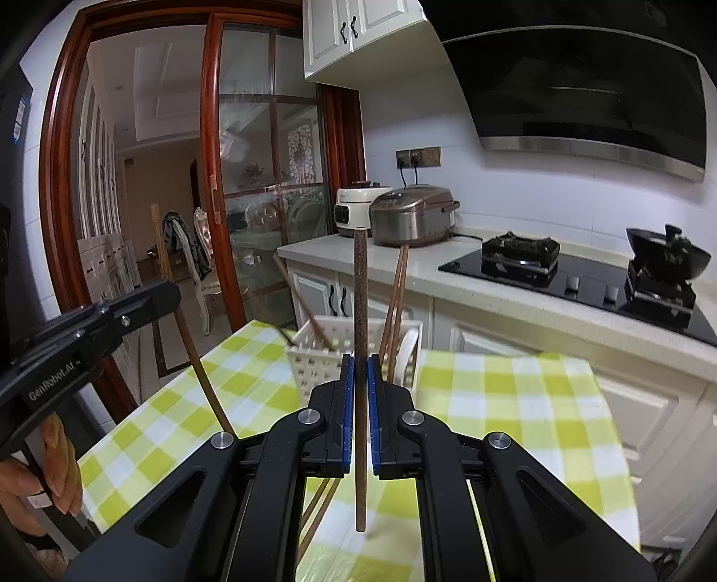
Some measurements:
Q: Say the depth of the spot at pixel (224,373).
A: 48.9 centimetres.
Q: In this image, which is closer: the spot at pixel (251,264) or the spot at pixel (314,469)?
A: The spot at pixel (314,469).
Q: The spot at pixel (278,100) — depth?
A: 111.0 centimetres.
